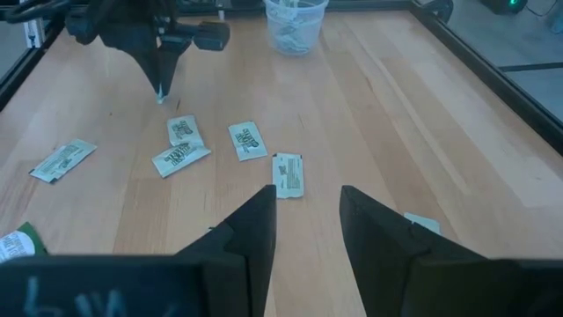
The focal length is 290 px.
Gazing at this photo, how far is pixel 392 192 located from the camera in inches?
12.33

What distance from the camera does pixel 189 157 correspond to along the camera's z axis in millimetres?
332

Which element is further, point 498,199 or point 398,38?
point 398,38

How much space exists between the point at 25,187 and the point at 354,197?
1.187ft

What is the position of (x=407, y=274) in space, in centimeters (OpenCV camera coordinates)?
(2.7, 2.5, 6.2)

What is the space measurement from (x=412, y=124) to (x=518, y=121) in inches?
6.19

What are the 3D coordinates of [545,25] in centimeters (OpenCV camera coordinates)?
(227.7, -113.0, 246.0)

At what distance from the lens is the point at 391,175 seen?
0.328 metres

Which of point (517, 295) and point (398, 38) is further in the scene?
point (398, 38)

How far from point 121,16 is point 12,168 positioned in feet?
0.693

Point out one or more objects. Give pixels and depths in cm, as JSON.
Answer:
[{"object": "packet", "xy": [288, 173], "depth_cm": 32.6}]

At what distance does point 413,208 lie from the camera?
30.0 centimetres

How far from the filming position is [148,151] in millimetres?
341

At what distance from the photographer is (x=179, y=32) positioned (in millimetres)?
335

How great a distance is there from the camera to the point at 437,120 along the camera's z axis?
15.53 inches

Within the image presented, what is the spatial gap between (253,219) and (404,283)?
3.8 centimetres

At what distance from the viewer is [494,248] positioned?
27.3 cm

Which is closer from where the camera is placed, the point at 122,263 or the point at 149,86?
the point at 122,263
